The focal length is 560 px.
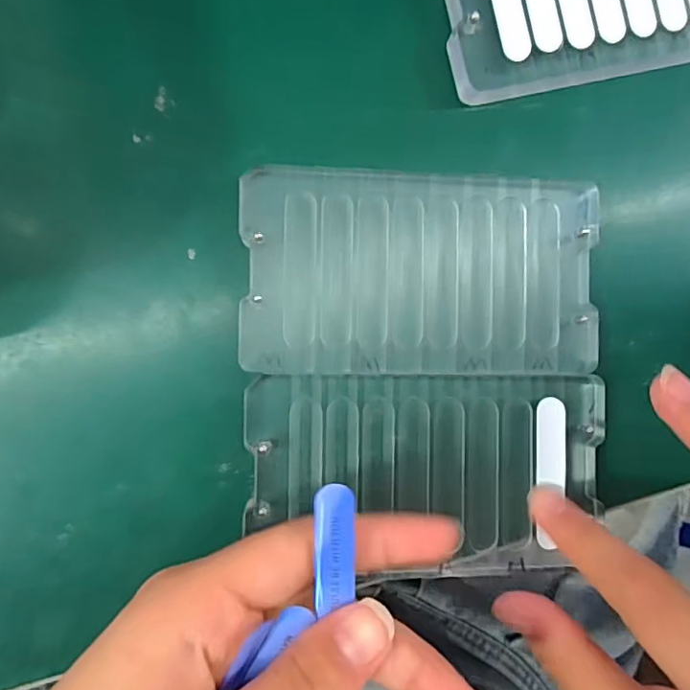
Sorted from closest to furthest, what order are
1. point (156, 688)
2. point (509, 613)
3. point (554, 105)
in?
1. point (156, 688)
2. point (509, 613)
3. point (554, 105)

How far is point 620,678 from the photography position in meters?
0.167

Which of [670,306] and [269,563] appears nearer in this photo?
[269,563]

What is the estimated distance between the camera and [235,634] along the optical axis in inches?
5.28

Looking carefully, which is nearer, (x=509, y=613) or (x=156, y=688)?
(x=156, y=688)

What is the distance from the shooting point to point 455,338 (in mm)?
190

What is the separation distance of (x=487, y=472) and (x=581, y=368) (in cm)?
4.9

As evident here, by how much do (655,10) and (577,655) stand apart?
0.219m

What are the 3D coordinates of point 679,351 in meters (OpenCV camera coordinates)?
(0.128, 0.002, 0.210)

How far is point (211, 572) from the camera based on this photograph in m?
0.138

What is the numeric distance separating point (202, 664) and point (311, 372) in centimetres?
8.8

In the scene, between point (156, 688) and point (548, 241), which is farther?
point (548, 241)

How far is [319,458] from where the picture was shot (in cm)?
18.7

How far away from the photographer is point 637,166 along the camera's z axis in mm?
207

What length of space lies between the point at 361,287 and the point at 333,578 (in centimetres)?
9.1

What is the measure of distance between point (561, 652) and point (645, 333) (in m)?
0.116

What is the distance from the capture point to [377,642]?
0.134 meters

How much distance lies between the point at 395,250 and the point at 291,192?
0.039m

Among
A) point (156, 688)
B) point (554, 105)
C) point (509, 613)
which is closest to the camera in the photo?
point (156, 688)

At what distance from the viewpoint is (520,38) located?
0.633 feet

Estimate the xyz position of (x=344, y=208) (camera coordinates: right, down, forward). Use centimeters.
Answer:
(0.0, -4.6, 18.7)

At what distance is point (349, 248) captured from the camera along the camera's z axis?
18.8 centimetres

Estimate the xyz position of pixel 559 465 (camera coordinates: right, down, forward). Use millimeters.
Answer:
(75, 42, 191)
